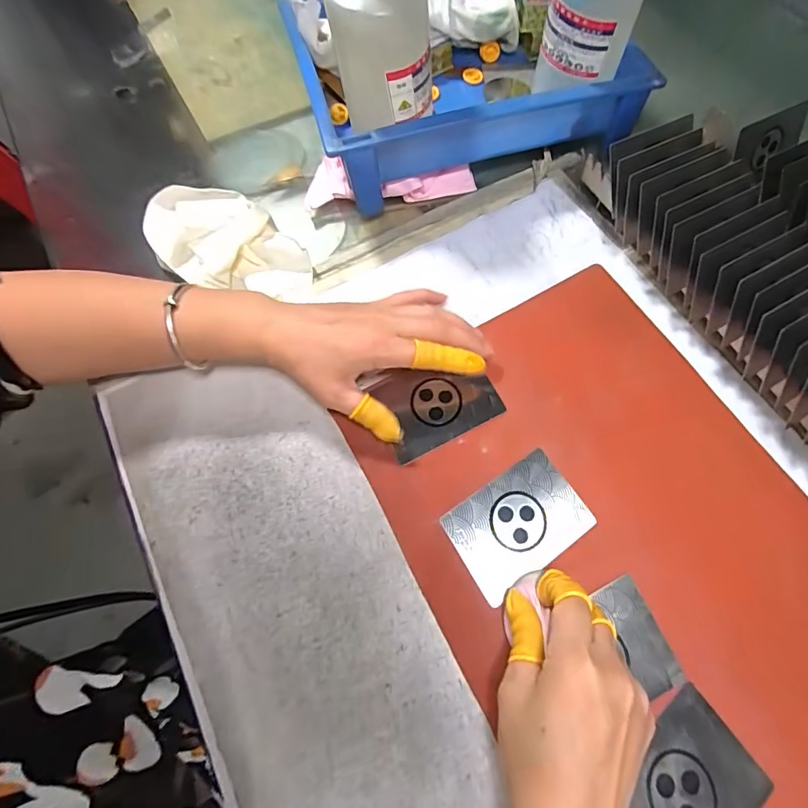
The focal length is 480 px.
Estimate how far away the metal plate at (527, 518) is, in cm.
31.9
